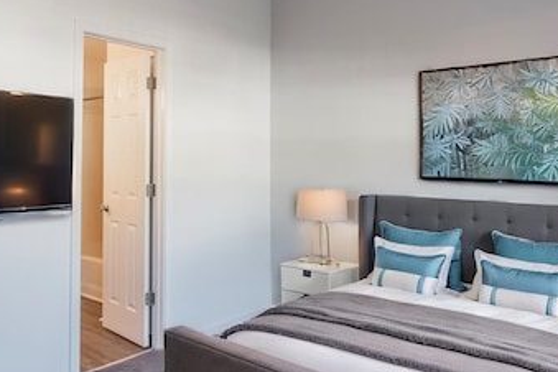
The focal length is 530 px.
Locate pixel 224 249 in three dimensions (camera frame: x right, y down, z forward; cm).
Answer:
(-45, 52, 429)

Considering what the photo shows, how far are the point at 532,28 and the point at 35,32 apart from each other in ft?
10.00

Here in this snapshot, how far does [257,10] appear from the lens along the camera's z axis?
4.61 meters

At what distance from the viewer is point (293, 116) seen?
4624 mm

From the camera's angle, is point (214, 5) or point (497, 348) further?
point (214, 5)

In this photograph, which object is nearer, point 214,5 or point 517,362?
point 517,362

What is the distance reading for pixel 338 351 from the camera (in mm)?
2188

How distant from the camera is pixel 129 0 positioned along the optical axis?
11.4 feet

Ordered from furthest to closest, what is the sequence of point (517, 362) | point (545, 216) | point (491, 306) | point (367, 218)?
point (367, 218) → point (545, 216) → point (491, 306) → point (517, 362)

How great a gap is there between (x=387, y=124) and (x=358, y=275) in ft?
3.91

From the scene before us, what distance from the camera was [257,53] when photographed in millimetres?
4609

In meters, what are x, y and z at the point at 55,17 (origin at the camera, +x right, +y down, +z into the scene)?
(-1.30, -0.97, 3.03)

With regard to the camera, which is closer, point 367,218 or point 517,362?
point 517,362

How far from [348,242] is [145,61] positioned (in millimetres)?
2131

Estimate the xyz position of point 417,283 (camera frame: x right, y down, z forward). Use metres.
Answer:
(0.82, 0.60, 3.26)

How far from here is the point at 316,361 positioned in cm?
213

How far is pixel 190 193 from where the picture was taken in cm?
397

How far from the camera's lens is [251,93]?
453 centimetres

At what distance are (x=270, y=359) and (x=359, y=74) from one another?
9.20ft

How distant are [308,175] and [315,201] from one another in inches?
18.4

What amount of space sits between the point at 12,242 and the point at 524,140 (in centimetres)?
319

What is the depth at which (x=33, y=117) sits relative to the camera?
285cm

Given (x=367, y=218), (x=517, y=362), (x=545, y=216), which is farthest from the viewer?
(x=367, y=218)
